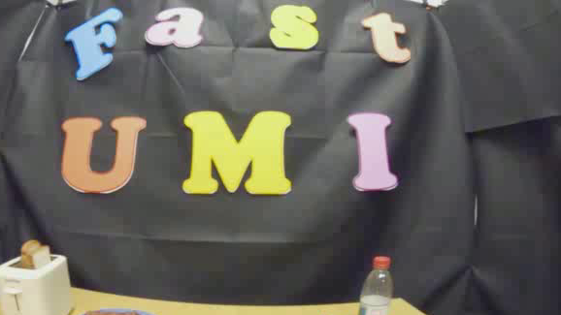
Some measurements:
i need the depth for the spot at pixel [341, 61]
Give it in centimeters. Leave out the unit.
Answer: 112.8
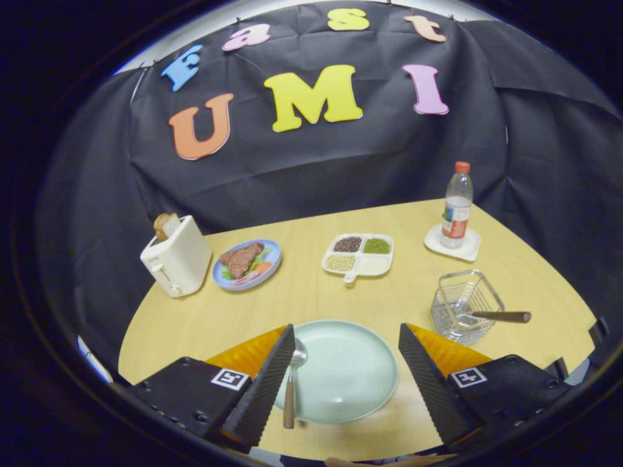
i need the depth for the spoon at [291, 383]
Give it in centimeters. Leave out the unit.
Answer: 21.9
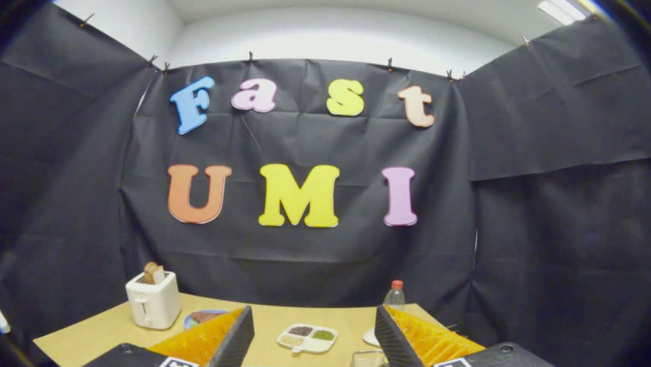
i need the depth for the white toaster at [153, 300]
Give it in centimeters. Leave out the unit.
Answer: 47.5
